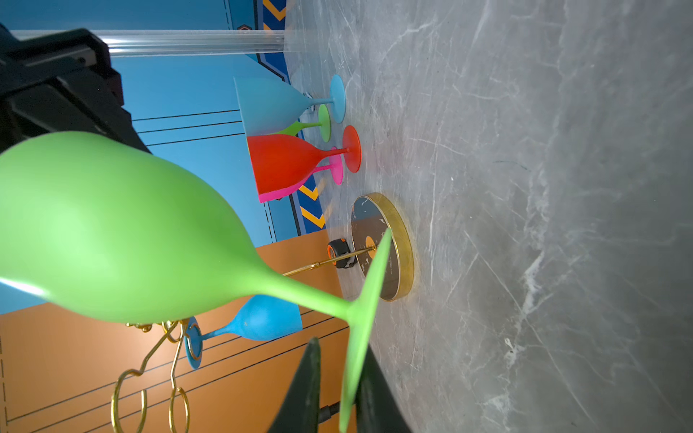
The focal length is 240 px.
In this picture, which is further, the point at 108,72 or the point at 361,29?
the point at 361,29

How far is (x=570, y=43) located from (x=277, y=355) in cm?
73.9

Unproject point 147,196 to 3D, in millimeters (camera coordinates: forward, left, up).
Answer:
(101, 80, 6)

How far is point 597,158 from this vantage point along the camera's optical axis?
0.128 metres

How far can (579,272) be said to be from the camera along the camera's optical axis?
14.6 cm

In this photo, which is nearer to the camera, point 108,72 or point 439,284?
point 108,72

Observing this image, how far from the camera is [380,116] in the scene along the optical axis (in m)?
0.313

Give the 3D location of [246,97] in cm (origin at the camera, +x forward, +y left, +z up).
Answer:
(34.9, 13.3, 15.5)

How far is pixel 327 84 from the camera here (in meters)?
0.468

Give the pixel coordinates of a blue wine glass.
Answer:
[262,318]

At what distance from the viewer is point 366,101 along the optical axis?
1.116 ft

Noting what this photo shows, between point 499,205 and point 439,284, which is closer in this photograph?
point 499,205

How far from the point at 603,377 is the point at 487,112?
0.172m

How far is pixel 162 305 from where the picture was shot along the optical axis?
10.5 cm

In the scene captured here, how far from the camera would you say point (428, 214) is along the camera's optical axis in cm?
26.5

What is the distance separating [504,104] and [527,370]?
0.190 meters

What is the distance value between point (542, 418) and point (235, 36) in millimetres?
974

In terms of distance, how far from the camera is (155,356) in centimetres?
57.7
